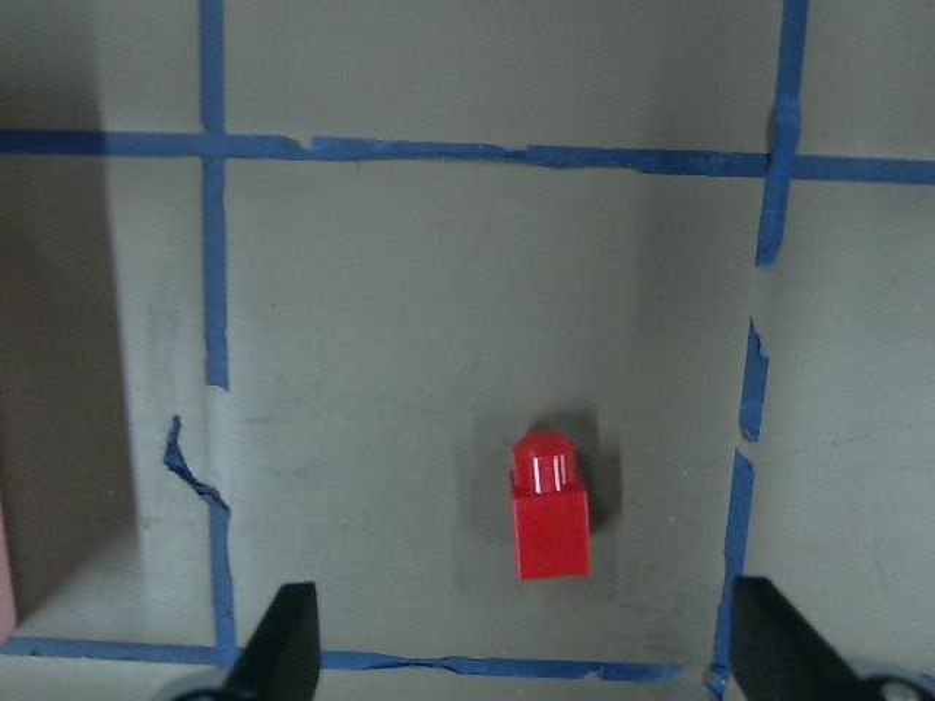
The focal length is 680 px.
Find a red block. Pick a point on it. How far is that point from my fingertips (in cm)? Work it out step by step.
Where the fingertips would meet: at (520, 595), depth ≈ 16.0 cm
Red block: at (550, 497), depth ≈ 27.9 cm
Forward = object depth - fingertip depth = 27.9 - 16.0 = 11.9 cm
Right of the fingertips ≈ 2.1 cm
Down from the fingertips ≈ 0.3 cm
Total distance = √(forward² + right² + down²) = √(11.9² + 2.1² + 0.3²) = 12.1 cm
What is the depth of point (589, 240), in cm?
28.8
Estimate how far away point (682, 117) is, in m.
0.278
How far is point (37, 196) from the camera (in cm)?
28.7
